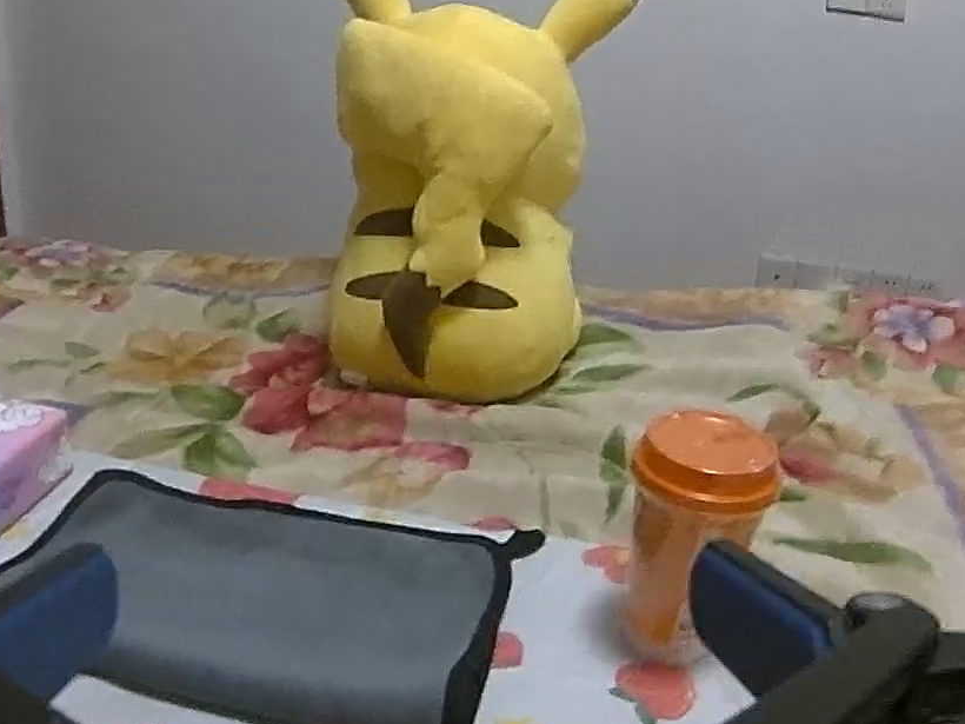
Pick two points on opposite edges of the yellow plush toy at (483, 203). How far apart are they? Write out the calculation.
True size ≈ 35.8 cm
Endpoints: (476, 402), (490, 12)
Size in pixels = √((490 − 476)² + (402 − 12)²) = 390 px
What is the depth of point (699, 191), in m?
1.669
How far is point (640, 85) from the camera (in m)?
1.617
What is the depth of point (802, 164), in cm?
159.7
